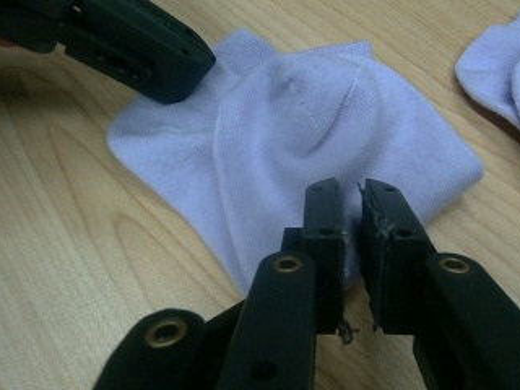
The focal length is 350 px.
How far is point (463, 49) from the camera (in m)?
0.16
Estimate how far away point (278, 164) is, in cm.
10.1
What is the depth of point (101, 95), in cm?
13.8
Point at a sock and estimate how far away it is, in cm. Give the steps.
Pixel: (229, 150)
Opposite edges: (201, 234), (384, 68)
Size in the image = √((384 − 201)² + (234 − 68)²) = 247 px
Real size ≈ 7.7 cm
Distance from the camera = focal length × real size / size in the image = 350 × 7.7 / 247 = 10.9 cm
